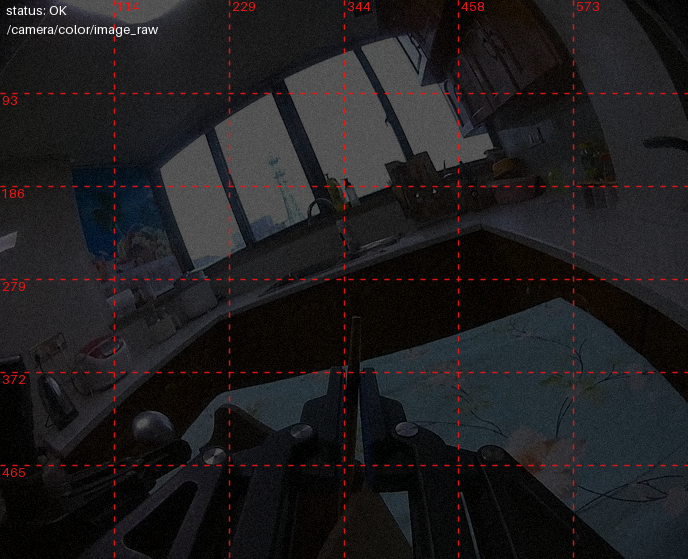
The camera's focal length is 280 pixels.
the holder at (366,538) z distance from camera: 0.10 meters.
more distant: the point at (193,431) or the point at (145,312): The point at (145,312).
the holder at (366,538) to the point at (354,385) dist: 0.09 meters.
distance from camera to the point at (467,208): 1.54 meters.
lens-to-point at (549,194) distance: 1.19 meters.
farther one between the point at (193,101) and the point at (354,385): The point at (193,101).
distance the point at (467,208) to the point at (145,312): 2.10 meters.
